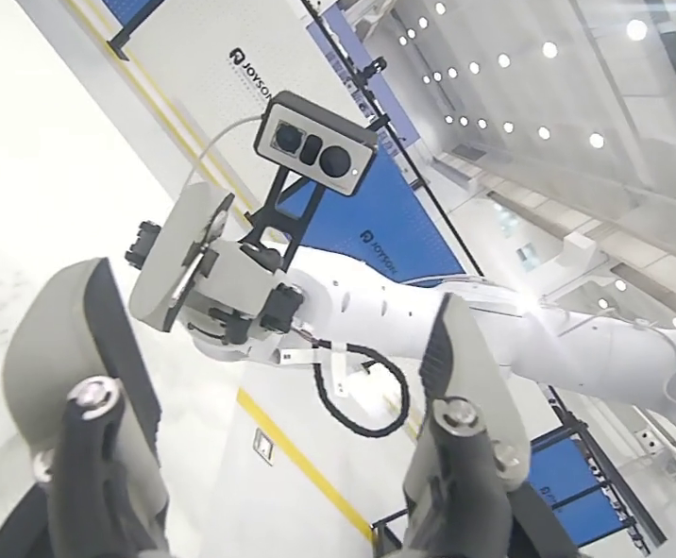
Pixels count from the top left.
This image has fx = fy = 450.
Compute the norm of the vector from pixel (657, 270) to pixel (362, 551).
[1] 3.1 m [2] 13.7 m [3] 6.6 m [4] 1.5 m
-> 3
Which one is closer to the lens, pixel (77, 144) or pixel (414, 70), in this image?
[1] pixel (414, 70) [2] pixel (77, 144)
-> 2
How far is pixel (214, 378) from pixel (295, 556)?
[1] 0.8 m [2] 1.6 m [3] 6.1 m [4] 3.2 m
-> 2
distance from camera to pixel (657, 270)?
[1] 11.2 m [2] 6.8 m
-> 2
how far away is pixel (362, 551) from the camera in this shot
[1] 7.6 m [2] 4.2 m [3] 2.3 m
-> 3
